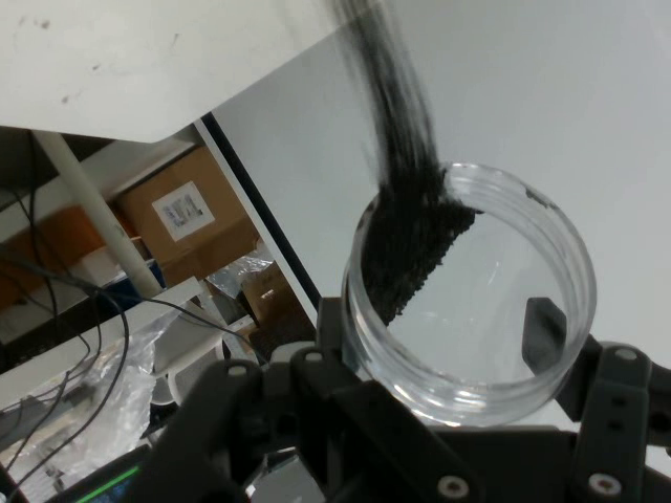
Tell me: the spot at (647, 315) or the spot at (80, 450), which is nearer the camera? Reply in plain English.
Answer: The spot at (647, 315) is nearer.
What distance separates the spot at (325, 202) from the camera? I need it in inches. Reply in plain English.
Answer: It's about 45.9 inches away.
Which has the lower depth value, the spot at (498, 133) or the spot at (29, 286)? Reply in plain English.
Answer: The spot at (498, 133) sits closer.
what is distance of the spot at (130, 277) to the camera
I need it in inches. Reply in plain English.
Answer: It's 45.0 inches away.
